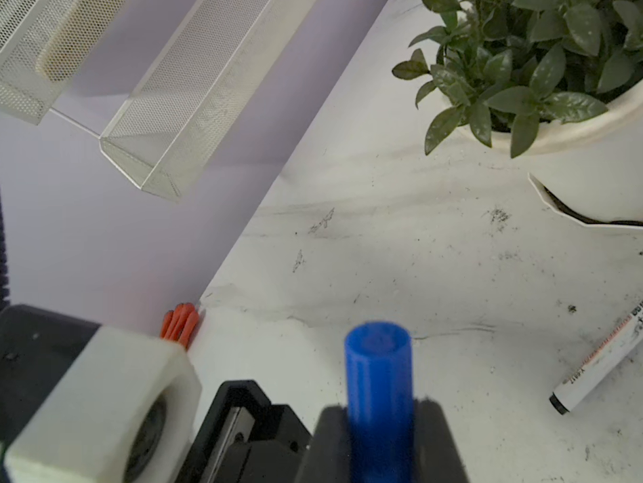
The surface at (29, 382) or the surface at (578, 321), which one's closer?
[A] the surface at (29, 382)
[B] the surface at (578, 321)

[A]

The surface at (625, 78) or the surface at (68, 418), which one's closer?
[A] the surface at (625, 78)
[B] the surface at (68, 418)

[B]

The surface at (288, 24) or the surface at (490, 227), which one's closer?
[A] the surface at (288, 24)
[B] the surface at (490, 227)

[B]

In the actual world, the surface at (578, 321) is how far from the surface at (29, 382)?
[A] 159 millimetres
[B] 313 millimetres

[B]

Judging from the image, how far is the surface at (490, 227) from the surface at (240, 173)?
[A] 143 millimetres
[B] 211 millimetres
[C] 312 millimetres
[D] 461 millimetres

[D]

How far away from the viewer does the surface at (240, 173) sit?
[A] 253 millimetres
[B] 1282 millimetres
[C] 746 millimetres
[D] 434 millimetres

[C]

How far is it from the surface at (288, 24) over to the surface at (625, 78)?
[A] 1325 millimetres
[B] 779 millimetres
[C] 458 millimetres

[C]

